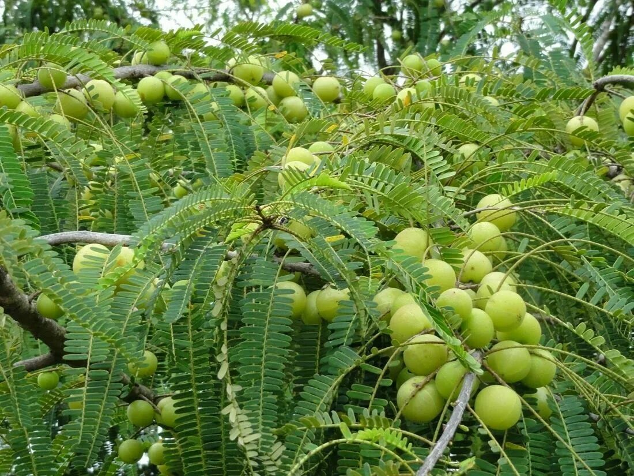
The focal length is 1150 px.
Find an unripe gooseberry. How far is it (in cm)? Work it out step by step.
Pixel: (498, 407)
Endpoints: (476, 395), (519, 418)
Size in the image = sqrt((519 - 476)**2 + (418 - 395)**2) = 49 px
Physical size ~ 3.4 cm
Depth = focal length * physical size / size in the image = 1150 * 3.4 / 49 = 79.8 cm
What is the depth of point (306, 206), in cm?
82.9
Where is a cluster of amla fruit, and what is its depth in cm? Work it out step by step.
Pixel: (471, 324)
Endpoints: (480, 201), (488, 427)
Size in the image = sqrt((488 - 480)**2 + (427 - 201)**2) = 226 px
Physical size ~ 16.7 cm
Depth = focal length * physical size / size in the image = 1150 * 16.7 / 226 = 85.0 cm
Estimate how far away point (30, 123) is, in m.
1.019
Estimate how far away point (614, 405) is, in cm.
87.6
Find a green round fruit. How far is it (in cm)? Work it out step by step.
Pixel: (419, 400)
Endpoints: (403, 384), (436, 416)
Size in the image = sqrt((436 - 403)**2 + (416 - 384)**2) = 46 px
Physical size ~ 3.4 cm
Depth = focal length * physical size / size in the image = 1150 * 3.4 / 46 = 85.0 cm
